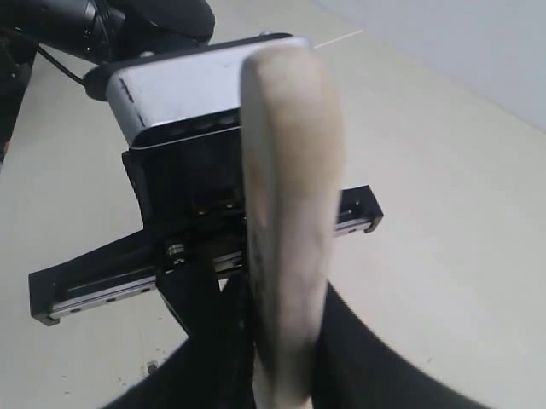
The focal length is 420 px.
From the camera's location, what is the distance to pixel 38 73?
3.270ft

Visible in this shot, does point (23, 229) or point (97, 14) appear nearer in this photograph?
point (97, 14)

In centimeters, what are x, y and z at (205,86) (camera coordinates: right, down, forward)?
(-2.2, -3.4, 14.1)

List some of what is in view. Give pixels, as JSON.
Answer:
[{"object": "paint brush", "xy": [290, 214]}]

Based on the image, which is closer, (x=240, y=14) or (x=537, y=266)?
(x=537, y=266)

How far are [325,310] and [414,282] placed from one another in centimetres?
32.6

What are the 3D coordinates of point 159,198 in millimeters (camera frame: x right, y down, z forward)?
(-43, 4, 160)

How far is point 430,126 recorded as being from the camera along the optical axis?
553 millimetres

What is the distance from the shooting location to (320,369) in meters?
0.088

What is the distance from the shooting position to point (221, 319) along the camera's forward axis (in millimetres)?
91

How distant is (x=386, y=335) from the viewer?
1.178 feet

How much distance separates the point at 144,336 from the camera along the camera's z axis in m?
0.404

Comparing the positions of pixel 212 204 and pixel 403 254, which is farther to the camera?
pixel 403 254

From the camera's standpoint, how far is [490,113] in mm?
548

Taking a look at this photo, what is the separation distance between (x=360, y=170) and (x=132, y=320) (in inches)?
12.07

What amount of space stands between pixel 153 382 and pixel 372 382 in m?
0.035

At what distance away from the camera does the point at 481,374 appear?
1.056 ft

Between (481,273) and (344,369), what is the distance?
0.362 meters
